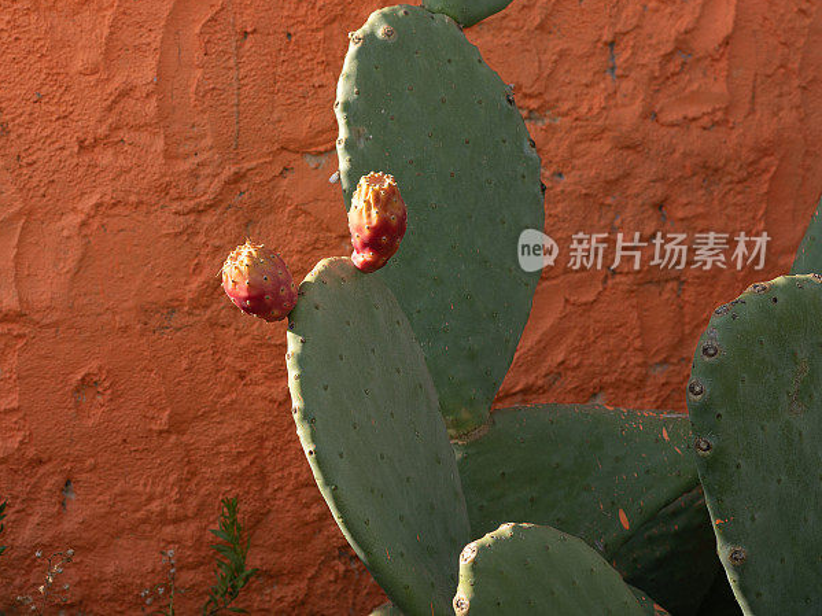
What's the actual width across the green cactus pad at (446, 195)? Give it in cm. 16.3
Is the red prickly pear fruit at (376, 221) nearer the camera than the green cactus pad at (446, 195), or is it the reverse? red prickly pear fruit
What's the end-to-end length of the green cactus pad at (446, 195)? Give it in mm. 358
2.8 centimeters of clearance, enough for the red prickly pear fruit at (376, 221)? no
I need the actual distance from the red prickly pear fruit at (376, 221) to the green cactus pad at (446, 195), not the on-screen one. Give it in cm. 26.0
